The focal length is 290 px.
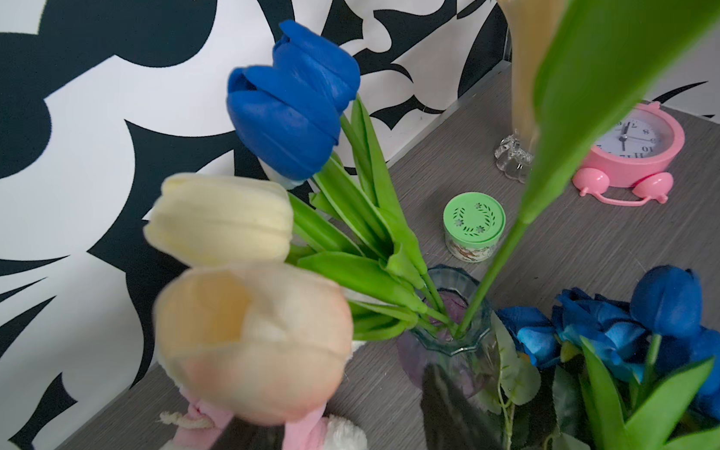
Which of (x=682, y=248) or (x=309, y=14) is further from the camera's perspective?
(x=682, y=248)

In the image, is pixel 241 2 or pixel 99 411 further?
pixel 99 411

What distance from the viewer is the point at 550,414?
262mm

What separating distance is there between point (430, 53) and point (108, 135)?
42.5cm

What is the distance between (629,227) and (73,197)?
1.916 ft

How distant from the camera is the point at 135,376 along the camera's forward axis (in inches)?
15.48

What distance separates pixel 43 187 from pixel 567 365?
45.7 cm

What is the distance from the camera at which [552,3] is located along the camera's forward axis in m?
0.238

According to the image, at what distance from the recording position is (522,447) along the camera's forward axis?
0.846ft

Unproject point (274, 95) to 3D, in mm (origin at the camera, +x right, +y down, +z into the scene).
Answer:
(-30, -43, 100)

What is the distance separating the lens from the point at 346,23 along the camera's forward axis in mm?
336

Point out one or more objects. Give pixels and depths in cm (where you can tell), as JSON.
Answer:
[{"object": "purple glass vase", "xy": [448, 362]}, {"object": "plush toy", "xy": [331, 448], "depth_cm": 26.2}, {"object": "pink alarm clock", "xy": [632, 143], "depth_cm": 37.5}]

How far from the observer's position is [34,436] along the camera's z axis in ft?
1.125

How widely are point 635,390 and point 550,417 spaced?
0.227 ft

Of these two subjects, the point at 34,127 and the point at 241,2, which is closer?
the point at 34,127

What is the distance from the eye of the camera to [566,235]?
14.26 inches

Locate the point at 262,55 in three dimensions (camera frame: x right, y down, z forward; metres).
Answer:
(-0.102, -0.166, 0.295)

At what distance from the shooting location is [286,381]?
0.071m
